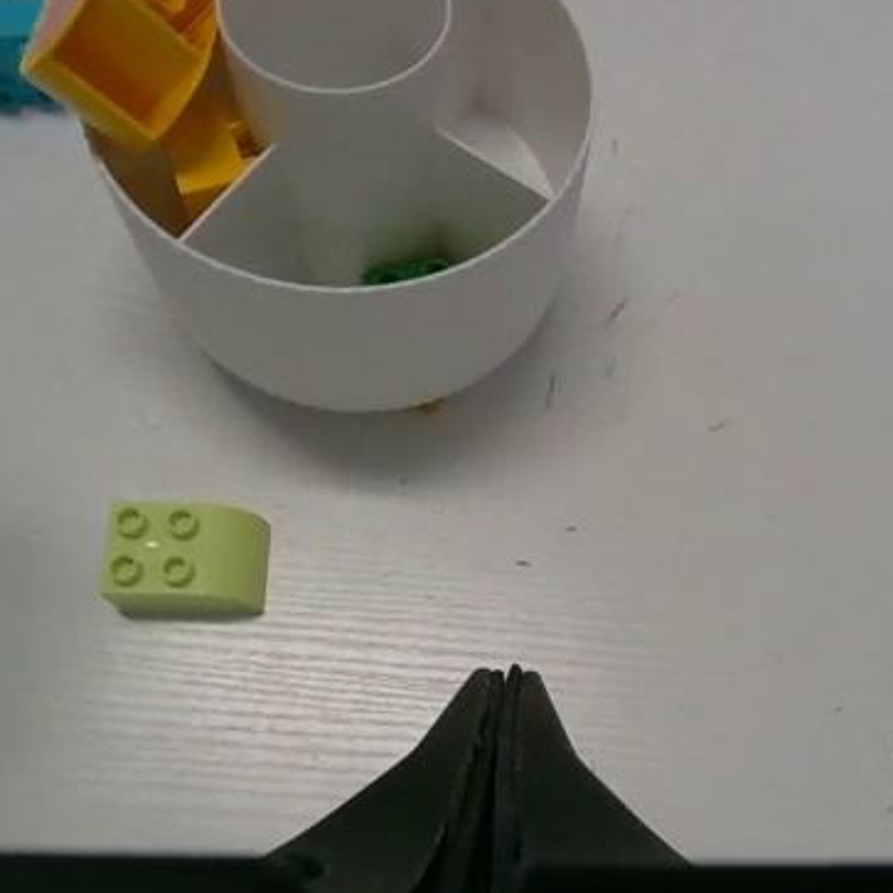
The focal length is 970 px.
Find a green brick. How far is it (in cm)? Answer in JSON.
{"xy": [183, 559], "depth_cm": 30.3}
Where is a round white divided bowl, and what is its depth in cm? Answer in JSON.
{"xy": [416, 111], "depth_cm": 26.3}
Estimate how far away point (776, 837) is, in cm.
31.6
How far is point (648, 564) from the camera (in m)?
0.34
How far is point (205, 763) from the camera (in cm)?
30.6
